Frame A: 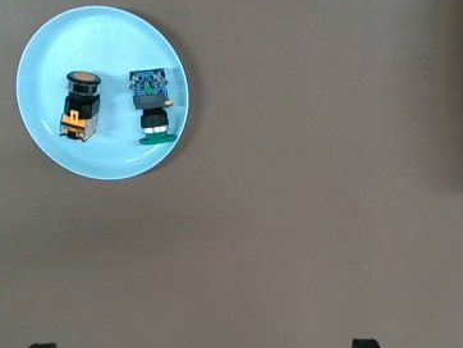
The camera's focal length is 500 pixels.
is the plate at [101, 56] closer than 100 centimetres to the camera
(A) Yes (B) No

(A)

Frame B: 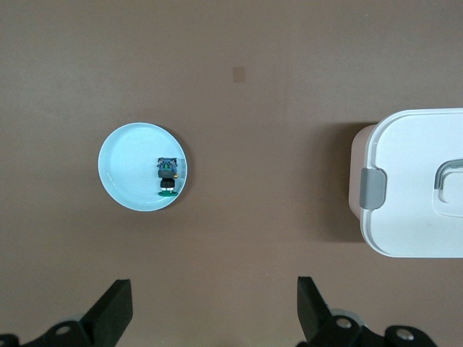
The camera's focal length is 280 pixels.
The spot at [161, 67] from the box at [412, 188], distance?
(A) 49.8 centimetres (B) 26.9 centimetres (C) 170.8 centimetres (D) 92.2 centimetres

(A)

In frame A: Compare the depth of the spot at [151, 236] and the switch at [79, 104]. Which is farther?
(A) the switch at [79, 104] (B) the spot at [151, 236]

(B)

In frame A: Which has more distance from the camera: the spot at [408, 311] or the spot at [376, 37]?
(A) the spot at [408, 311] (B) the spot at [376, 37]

(A)

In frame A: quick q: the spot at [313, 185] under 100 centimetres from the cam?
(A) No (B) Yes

(B)

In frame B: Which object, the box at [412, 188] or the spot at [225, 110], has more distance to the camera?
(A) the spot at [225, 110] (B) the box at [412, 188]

(A)

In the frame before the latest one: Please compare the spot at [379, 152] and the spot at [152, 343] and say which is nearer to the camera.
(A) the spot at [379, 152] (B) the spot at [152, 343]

(A)

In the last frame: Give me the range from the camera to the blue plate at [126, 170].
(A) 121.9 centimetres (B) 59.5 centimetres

(B)

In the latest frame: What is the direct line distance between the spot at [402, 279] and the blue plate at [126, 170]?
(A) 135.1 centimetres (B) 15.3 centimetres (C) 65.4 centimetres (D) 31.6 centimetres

(C)

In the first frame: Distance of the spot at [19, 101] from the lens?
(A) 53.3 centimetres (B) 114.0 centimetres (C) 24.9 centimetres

(A)

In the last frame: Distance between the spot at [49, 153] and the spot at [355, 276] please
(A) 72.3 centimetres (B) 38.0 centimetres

(A)

